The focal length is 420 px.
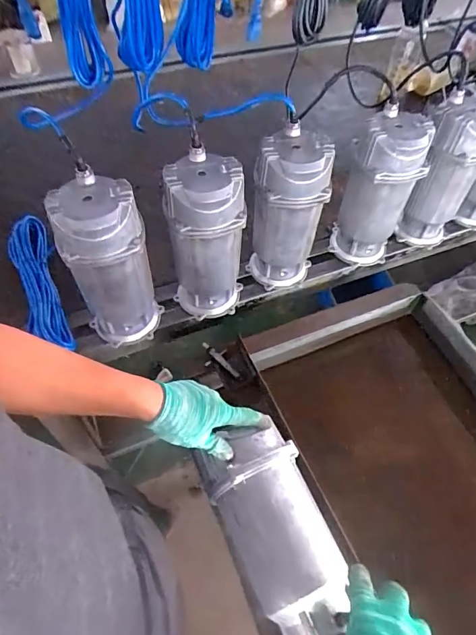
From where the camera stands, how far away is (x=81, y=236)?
23.37 inches

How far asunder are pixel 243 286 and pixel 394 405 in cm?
41.6

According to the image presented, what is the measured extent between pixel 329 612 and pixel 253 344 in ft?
1.478

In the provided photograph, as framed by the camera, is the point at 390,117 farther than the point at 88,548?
Yes

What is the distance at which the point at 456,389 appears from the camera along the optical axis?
2.879 feet

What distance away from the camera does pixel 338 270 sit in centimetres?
94.0

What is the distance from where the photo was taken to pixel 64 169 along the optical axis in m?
1.376

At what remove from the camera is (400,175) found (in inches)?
29.93

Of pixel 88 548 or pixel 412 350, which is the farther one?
pixel 412 350

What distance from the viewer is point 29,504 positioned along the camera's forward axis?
0.305m

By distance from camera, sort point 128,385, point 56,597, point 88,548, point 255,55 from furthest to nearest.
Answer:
1. point 255,55
2. point 128,385
3. point 88,548
4. point 56,597

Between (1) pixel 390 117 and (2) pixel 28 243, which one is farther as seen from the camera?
(2) pixel 28 243

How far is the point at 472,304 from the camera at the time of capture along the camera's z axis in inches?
70.18

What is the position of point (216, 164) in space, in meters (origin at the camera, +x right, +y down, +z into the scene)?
(-0.035, -0.241, 0.663)

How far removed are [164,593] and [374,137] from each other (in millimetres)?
743

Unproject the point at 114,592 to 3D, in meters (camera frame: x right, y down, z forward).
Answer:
(-0.103, 0.231, 0.353)

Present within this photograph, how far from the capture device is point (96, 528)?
0.375 meters

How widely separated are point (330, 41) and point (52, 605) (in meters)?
1.992

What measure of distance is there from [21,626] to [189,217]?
51.7 centimetres

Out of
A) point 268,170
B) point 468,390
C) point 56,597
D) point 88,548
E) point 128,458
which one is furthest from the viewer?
point 128,458

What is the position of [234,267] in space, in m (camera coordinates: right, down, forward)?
(-0.007, -0.090, 0.764)

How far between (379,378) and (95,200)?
2.258ft

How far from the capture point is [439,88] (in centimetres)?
141.3
